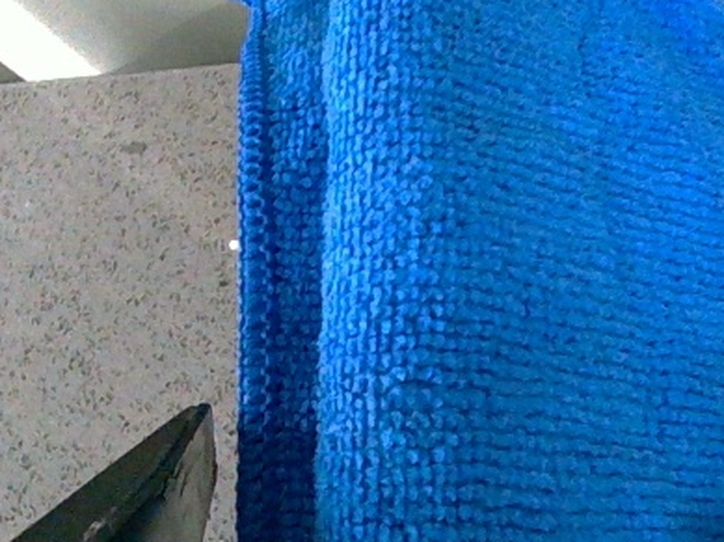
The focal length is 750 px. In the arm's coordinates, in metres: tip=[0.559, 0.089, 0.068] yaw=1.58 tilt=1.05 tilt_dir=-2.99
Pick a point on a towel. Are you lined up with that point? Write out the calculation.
Towel: at (563, 308)
Going straight down, the gripper lands at: (505, 438)
Error right in the picture ≈ 0.010 m
Error up in the picture ≈ 0.011 m
Picture right, in the arm's axes = (cos(yaw), sin(yaw)) = (cos(1.58), sin(1.58)) = (-0.009, 1.000)
Picture up, in the arm's axes = (-sin(yaw), cos(yaw)) = (-1.000, -0.009)
Move = error right · picture right + error up · picture up = 0.010 · (-0.009, 1.000) + 0.011 · (-1.000, -0.009) = (-0.011, 0.010) m
Target = tip + move = (0.559, 0.089) + (-0.011, 0.010) = (0.548, 0.099) m
Distance to move = √((-0.011)² + 0.010²) = 0.015 m
Lined up (within 0.02 m)? 0.015 < 0.02, so yes
